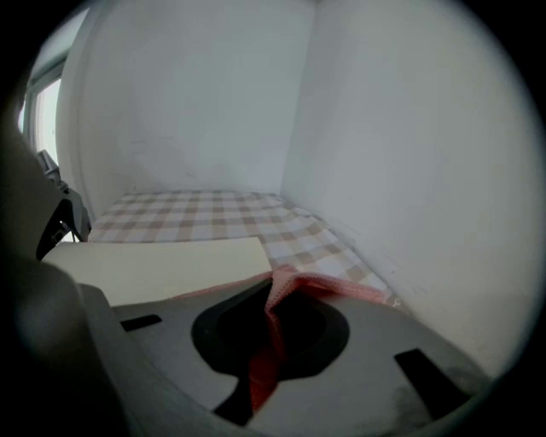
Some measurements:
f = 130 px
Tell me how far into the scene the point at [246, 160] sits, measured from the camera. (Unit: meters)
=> Roughly 0.510 m.
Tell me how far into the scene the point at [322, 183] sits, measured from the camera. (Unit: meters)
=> Roughly 0.384 m.
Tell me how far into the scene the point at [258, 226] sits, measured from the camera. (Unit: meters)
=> Roughly 0.315 m.
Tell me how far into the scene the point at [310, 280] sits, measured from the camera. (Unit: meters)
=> Roughly 0.090 m.
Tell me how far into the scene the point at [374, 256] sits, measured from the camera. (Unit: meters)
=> Roughly 0.245 m.
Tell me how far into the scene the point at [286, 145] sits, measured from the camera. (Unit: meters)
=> Roughly 0.541 m.
